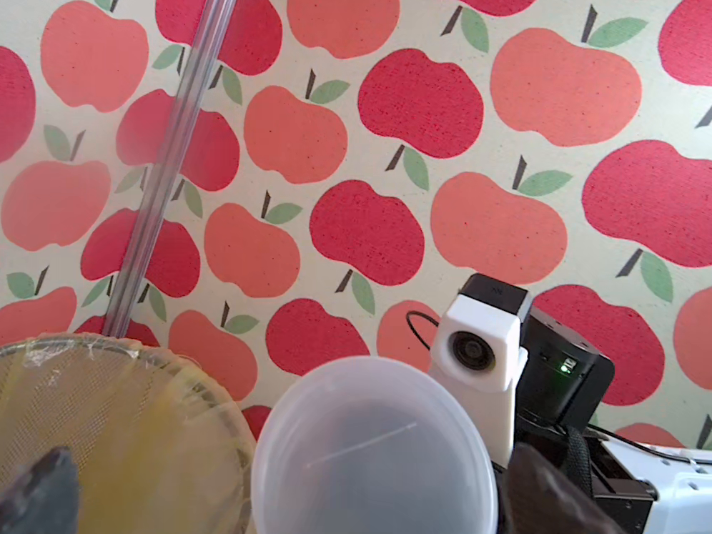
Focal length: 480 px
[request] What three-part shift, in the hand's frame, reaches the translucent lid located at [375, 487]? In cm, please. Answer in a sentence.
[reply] Shift 2.1 cm right, 2.8 cm down and 1.5 cm forward.
